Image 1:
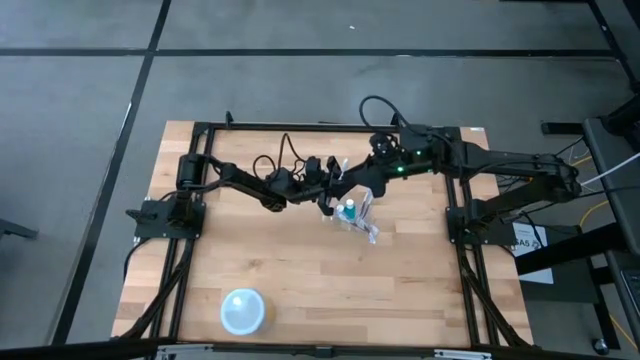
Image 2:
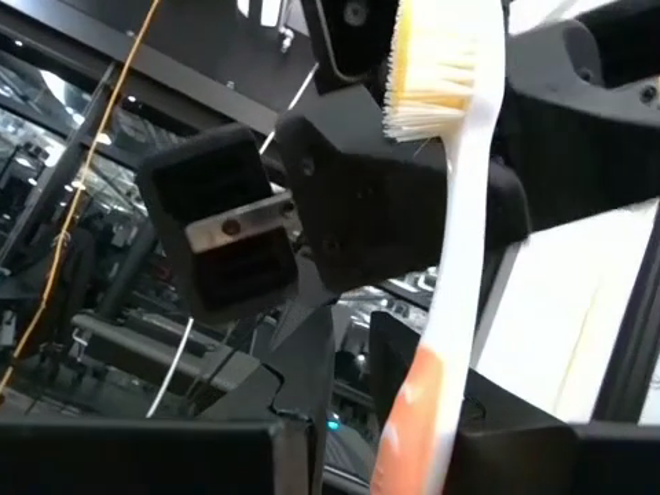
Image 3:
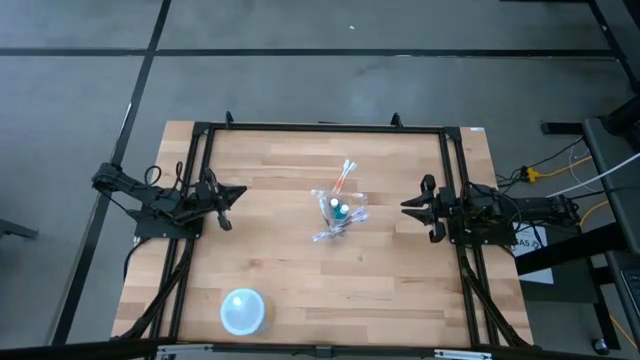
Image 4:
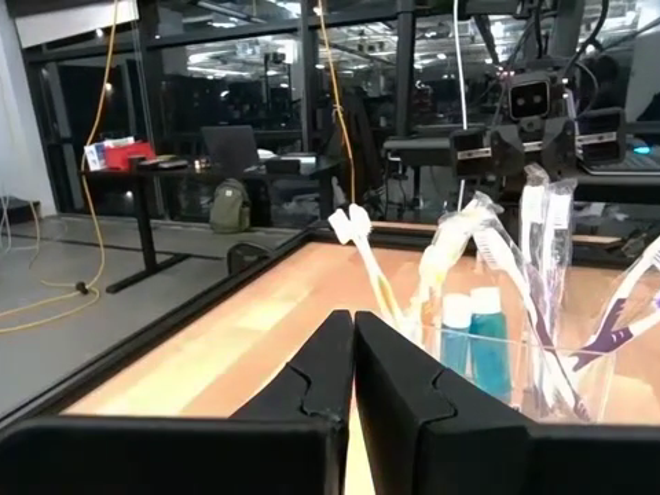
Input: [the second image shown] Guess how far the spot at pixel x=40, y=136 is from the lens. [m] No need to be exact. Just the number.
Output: 3.0
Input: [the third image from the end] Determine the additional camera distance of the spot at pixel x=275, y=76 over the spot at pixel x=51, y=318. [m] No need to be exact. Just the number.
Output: 1.1
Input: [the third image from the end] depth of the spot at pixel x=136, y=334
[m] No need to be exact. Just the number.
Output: 0.9
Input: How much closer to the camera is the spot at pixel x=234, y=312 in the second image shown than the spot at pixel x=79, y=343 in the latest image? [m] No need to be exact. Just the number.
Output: 2.0
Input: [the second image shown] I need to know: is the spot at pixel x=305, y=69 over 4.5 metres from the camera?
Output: no
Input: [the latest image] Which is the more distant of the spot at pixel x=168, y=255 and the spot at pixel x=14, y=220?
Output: spot at pixel x=14, y=220
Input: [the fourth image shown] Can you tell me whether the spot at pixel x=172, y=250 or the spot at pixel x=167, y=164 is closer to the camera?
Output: spot at pixel x=167, y=164
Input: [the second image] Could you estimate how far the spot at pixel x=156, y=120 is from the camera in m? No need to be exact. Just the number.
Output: 3.2
